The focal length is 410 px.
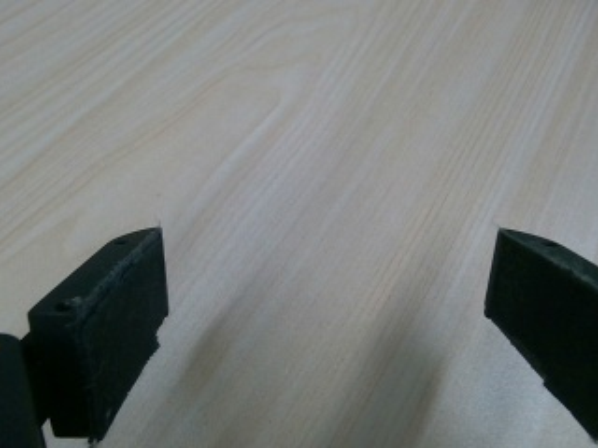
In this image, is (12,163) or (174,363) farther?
(12,163)

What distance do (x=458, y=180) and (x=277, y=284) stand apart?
0.245ft

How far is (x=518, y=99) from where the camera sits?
0.164 m

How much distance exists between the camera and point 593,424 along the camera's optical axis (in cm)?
6.9

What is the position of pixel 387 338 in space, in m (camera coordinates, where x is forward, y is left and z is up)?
(0.119, -0.026, -0.033)

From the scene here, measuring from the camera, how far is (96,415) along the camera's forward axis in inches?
2.59

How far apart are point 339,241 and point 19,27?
0.180 metres

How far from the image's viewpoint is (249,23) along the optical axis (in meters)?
0.185

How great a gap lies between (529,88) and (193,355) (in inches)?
6.46

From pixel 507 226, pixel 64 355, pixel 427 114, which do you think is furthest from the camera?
pixel 427 114

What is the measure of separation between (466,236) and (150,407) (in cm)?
10.9

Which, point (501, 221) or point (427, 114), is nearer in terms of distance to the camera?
point (501, 221)

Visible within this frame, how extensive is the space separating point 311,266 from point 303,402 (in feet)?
0.131

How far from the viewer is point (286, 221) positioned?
0.447ft

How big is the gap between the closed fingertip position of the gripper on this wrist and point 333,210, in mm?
28

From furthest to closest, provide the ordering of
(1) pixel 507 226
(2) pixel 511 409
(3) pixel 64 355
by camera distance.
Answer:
1. (1) pixel 507 226
2. (2) pixel 511 409
3. (3) pixel 64 355

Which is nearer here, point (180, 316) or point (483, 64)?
point (180, 316)

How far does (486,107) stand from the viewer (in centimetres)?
16.2

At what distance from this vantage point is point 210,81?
0.167 meters

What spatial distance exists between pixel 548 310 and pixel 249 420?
77 millimetres

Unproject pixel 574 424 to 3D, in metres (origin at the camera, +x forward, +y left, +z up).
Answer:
(0.109, -0.074, -0.054)

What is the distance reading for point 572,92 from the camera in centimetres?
16.6

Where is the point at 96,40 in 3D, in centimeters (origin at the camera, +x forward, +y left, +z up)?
(18.0, 9.1, 8.3)

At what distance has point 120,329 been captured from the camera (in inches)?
2.88

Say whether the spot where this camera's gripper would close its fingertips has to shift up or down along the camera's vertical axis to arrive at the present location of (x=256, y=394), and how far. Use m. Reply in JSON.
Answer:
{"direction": "down", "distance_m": 0.039}

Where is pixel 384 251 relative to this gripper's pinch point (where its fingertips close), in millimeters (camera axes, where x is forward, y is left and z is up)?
(18, -20, -1)

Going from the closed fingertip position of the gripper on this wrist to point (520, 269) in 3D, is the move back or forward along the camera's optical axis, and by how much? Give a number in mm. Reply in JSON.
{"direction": "back", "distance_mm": 28}
